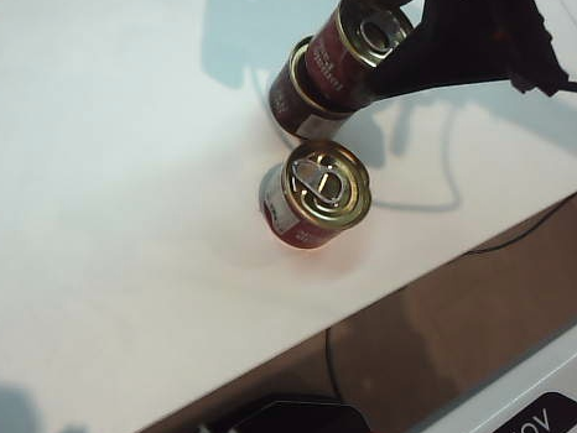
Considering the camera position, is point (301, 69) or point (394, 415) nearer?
point (301, 69)

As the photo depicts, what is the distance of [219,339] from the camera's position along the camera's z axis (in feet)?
0.960

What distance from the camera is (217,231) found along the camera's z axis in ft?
1.026

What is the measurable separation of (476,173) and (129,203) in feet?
0.801

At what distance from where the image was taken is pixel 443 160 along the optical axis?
0.399 m

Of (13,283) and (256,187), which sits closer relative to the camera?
(13,283)

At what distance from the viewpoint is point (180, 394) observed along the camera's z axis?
0.904ft

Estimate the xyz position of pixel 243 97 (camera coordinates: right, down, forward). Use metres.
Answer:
(-0.028, -0.074, 0.351)

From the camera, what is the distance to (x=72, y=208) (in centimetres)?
28.6

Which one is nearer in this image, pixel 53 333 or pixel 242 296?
pixel 53 333

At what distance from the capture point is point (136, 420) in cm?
26.4

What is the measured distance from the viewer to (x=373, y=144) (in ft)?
1.243

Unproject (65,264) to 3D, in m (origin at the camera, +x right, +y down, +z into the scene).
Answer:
(-0.111, 0.024, 0.276)

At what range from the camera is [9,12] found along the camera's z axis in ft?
1.016

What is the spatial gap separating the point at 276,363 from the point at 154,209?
0.110 m

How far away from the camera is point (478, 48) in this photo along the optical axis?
0.819 feet

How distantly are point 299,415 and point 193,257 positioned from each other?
0.729m

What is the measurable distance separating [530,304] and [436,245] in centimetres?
115.4

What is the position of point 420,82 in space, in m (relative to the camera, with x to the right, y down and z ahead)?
(0.064, -0.065, 0.278)

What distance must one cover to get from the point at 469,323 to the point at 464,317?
0.018 meters

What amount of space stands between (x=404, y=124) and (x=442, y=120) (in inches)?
1.35

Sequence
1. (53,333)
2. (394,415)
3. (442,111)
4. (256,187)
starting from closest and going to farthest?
(53,333)
(256,187)
(442,111)
(394,415)

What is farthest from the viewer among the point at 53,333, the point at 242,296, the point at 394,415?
the point at 394,415
